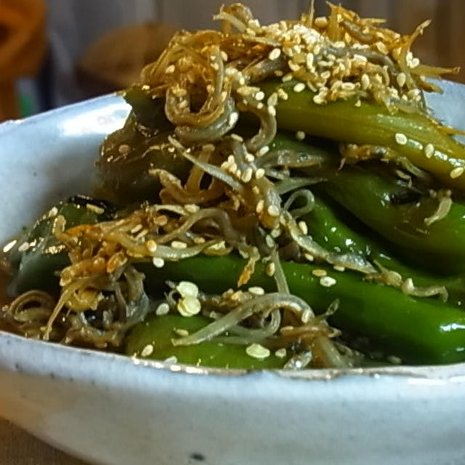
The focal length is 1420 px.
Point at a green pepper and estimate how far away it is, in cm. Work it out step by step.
Pixel: (196, 354)
Edges: (131, 332), (283, 364)
Size in pixels = √((283 − 131)² + (364 − 332)²) = 155 px
Real size ≈ 3.8 cm
Depth = focal length × real size ÷ size in pixels = 1420 × 3.8 ÷ 155 = 34.8 cm
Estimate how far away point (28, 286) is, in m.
0.38
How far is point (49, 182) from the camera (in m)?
0.43
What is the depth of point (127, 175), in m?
0.38
